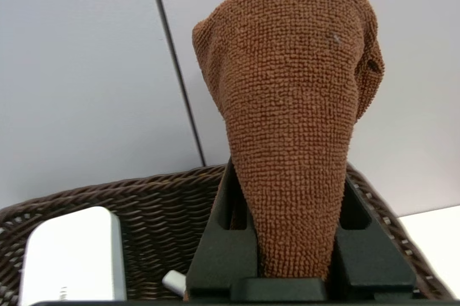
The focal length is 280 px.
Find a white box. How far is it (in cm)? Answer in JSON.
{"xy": [70, 255], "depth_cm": 18.9}
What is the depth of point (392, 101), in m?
0.23
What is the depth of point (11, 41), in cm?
17.2
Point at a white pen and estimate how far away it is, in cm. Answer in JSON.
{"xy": [173, 280], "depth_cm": 23.5}
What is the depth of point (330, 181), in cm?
6.7
